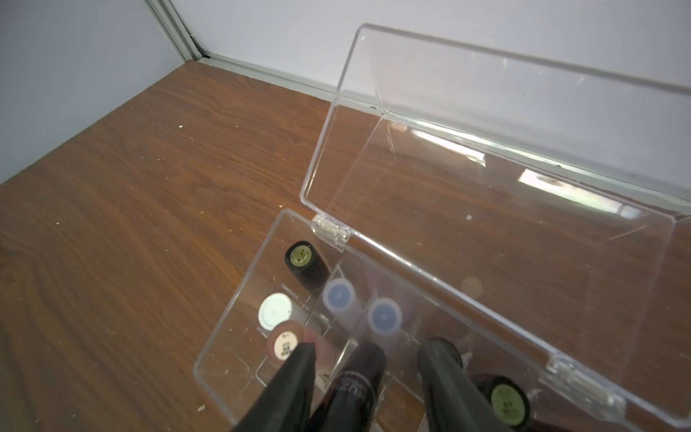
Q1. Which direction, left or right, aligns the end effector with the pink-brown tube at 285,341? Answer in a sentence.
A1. For alignment with the pink-brown tube at 285,341, the direction of travel is left.

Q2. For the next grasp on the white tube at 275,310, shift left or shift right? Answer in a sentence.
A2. To line up with the white tube at 275,310, the gripper must shift left.

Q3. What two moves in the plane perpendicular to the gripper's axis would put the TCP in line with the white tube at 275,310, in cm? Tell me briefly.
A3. Move 5.0 cm to the left and 2.4 cm down.

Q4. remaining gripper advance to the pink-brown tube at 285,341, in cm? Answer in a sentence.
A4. Along the gripper's pointing direction, the pink-brown tube at 285,341 lies ahead of the fingertips by 1.5 cm.

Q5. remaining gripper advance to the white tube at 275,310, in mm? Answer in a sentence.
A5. The forward distance from the fingertips along the tool axis to the white tube at 275,310 is 43 mm.

